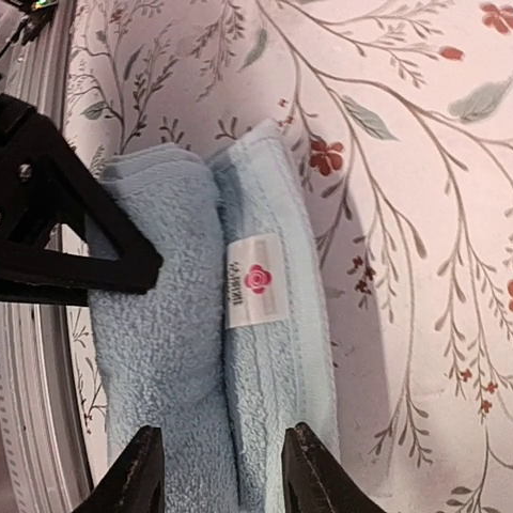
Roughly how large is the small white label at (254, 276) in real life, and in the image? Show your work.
True size ≈ 3.1 cm
Edge pixels: (252, 236), (257, 322)
Size in the image = √((257 - 252)² + (322 - 236)²) = 86 px
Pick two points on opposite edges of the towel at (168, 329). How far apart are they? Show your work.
True size ≈ 4.6 cm
Edge pixels: (95, 334), (220, 327)
Size in the image = √((220 - 95)² + (334 - 327)²) = 125 px
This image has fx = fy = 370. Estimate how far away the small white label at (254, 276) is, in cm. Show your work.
Depth = focal length · true size / size in the image = 370 · 3.1 / 86 = 13.3 cm
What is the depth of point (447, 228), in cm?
10.4
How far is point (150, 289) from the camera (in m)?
0.128
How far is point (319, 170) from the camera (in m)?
0.134
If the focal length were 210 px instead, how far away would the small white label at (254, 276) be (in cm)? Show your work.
Depth = focal length · true size / size in the image = 210 · 3.1 / 86 = 7.6 cm
